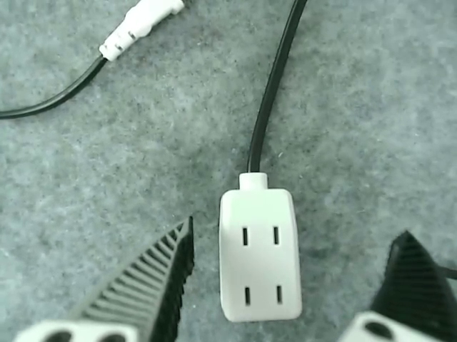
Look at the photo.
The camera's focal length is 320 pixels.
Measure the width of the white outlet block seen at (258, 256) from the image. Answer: My estimate is 27 mm.
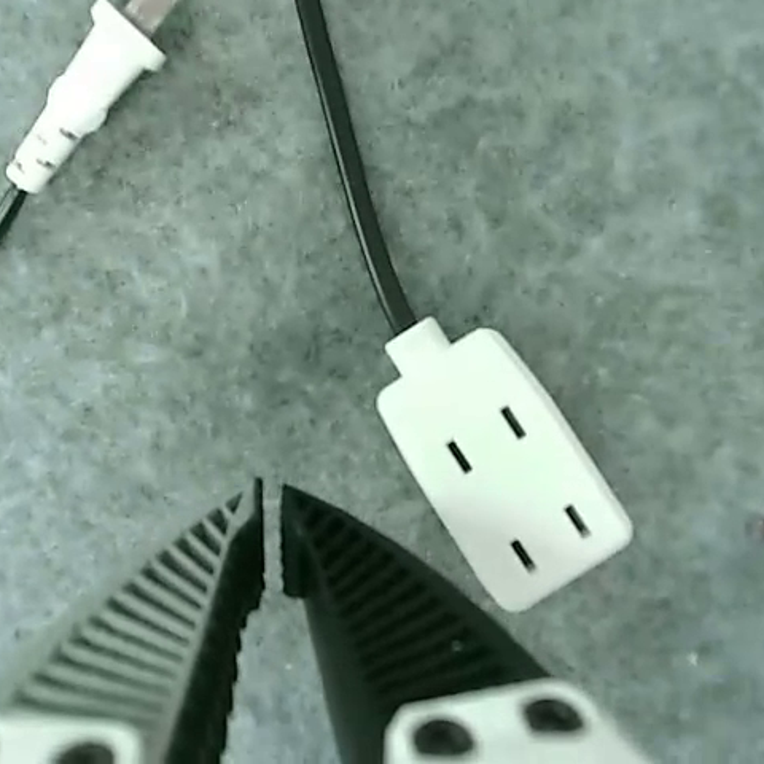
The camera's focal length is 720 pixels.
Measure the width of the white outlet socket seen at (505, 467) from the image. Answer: My estimate is 26 mm.
